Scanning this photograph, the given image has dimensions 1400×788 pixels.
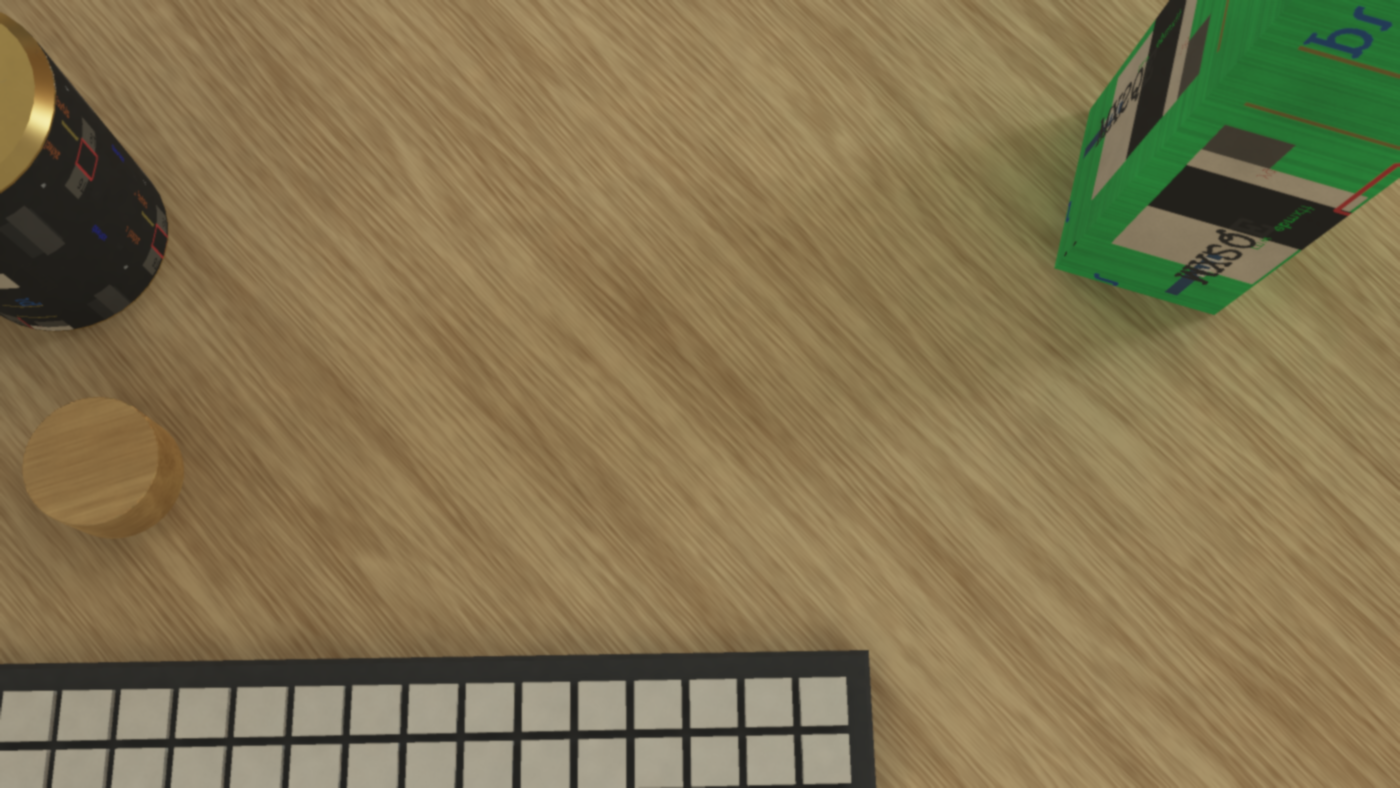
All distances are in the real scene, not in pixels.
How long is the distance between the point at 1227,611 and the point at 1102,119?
0.634 feet

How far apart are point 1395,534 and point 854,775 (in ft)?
0.756

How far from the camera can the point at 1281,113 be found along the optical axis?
0.371 metres

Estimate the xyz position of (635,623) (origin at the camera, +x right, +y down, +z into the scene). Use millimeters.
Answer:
(-23, 82, 459)

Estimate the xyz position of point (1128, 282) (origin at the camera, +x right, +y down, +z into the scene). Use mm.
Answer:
(167, -44, 499)

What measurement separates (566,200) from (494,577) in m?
0.150

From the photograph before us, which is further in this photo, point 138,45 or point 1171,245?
point 138,45

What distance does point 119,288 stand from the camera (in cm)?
46.2

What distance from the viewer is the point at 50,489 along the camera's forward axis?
0.433 m

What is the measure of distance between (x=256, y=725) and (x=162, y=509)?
8.6cm

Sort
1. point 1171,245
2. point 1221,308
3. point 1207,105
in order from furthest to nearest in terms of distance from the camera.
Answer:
point 1221,308, point 1171,245, point 1207,105

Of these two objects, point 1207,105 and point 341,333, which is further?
point 341,333

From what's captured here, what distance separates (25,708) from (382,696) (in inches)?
4.59

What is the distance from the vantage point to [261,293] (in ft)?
1.589

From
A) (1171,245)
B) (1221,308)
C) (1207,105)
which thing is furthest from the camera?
(1221,308)

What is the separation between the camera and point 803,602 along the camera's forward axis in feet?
1.525

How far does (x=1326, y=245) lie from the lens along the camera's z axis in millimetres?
517

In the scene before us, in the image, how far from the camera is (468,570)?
1.511 feet

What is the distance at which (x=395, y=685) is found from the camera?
43.2 centimetres

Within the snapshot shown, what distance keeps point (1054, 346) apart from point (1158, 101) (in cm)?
10.8

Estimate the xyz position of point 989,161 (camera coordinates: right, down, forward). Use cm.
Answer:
(11.7, -9.4, 51.8)

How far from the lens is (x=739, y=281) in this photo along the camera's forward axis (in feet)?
1.631
